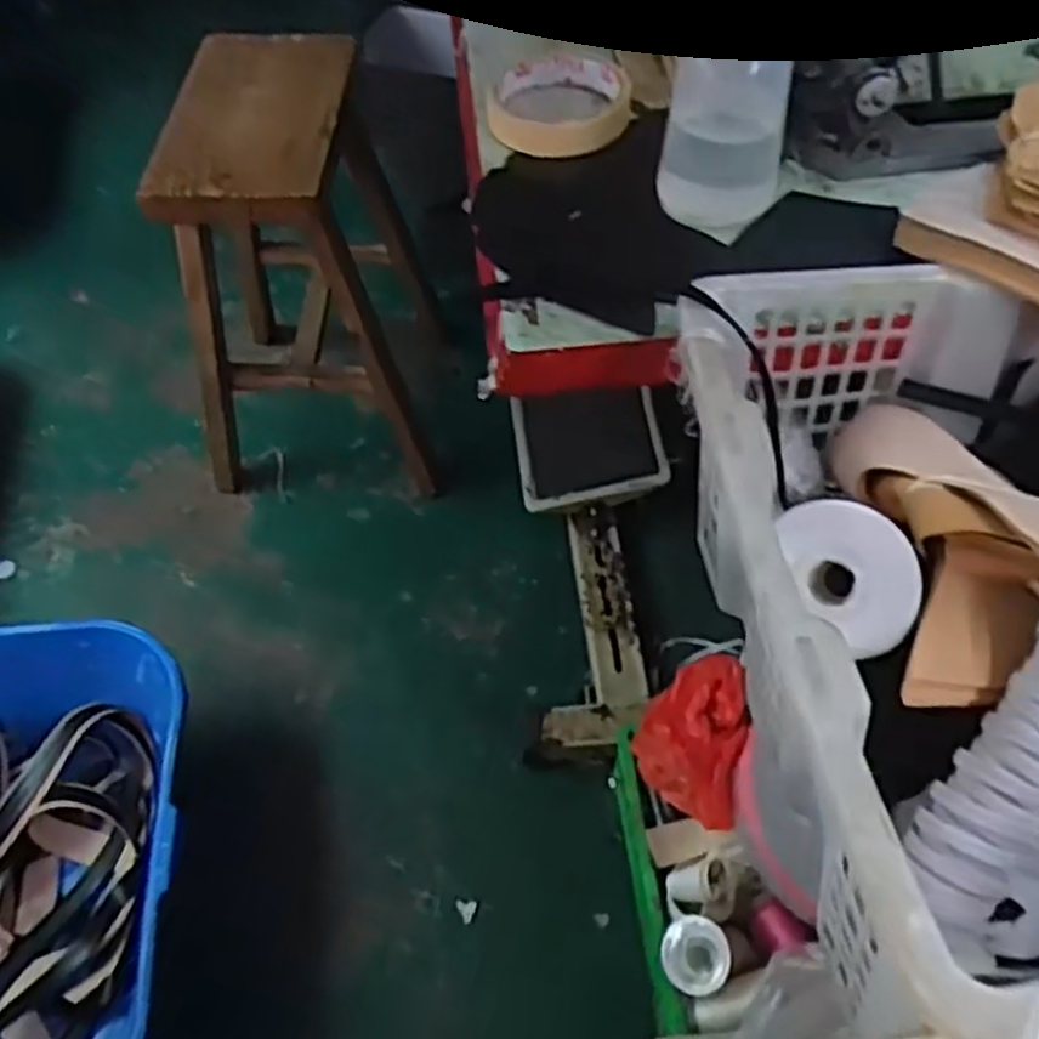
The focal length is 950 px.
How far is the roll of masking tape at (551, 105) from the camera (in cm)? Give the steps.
Endpoints: (487, 105), (631, 105)
True size ≈ 9.0 cm
Size in the image = 631 - 487 = 144 px
Distance = focal length · true size / size in the image = 950 · 9.0 / 144 = 59.4 cm
